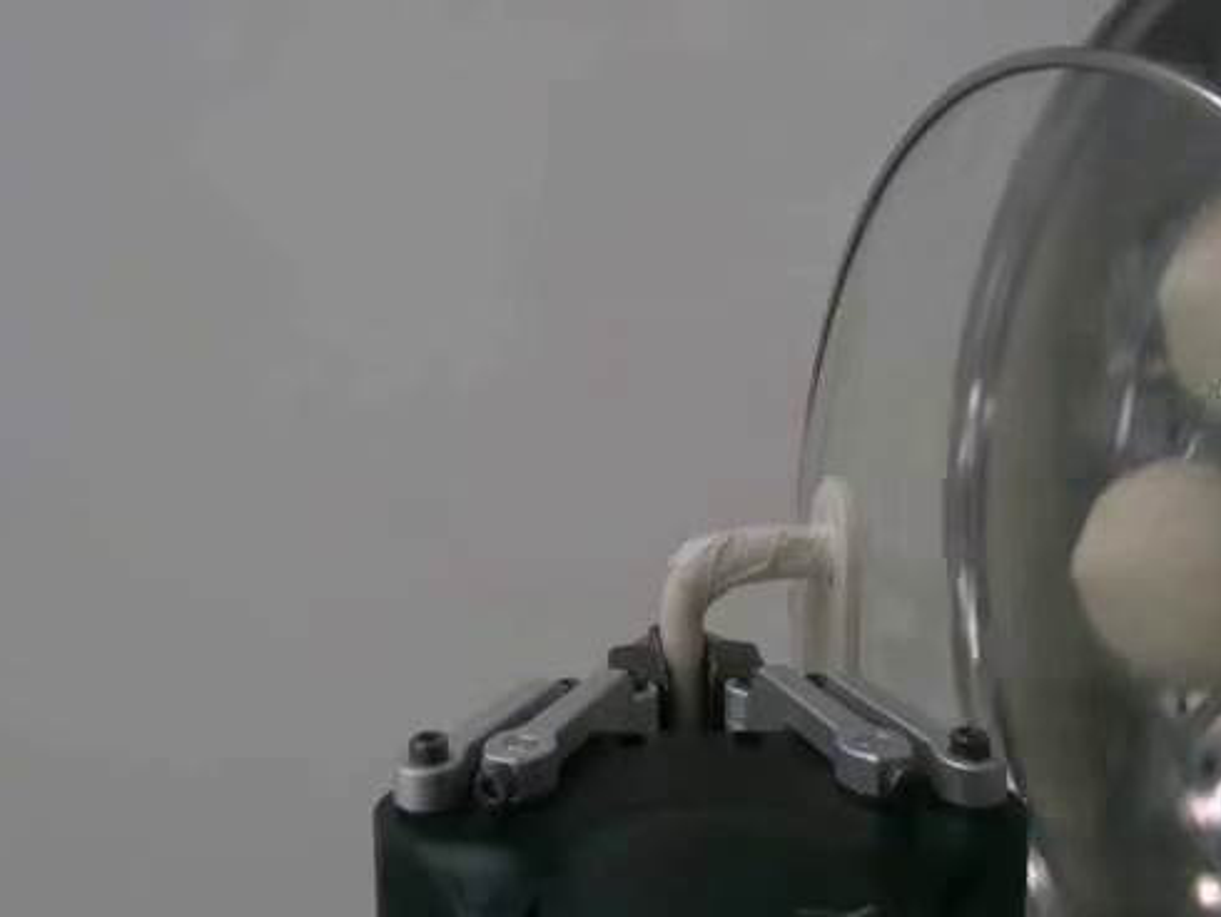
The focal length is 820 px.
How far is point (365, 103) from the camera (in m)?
0.54
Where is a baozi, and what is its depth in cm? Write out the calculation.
Position in the image: (1177, 571)
Endpoints: (1182, 459), (1182, 688)
Apparent size = 688 − 459 = 229 px
Actual size ≈ 7.6 cm
Distance from the camera = focal length × actual size ÷ apparent size = 820 × 7.6 ÷ 229 = 27.2 cm
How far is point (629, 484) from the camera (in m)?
0.55
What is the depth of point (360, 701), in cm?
54.0
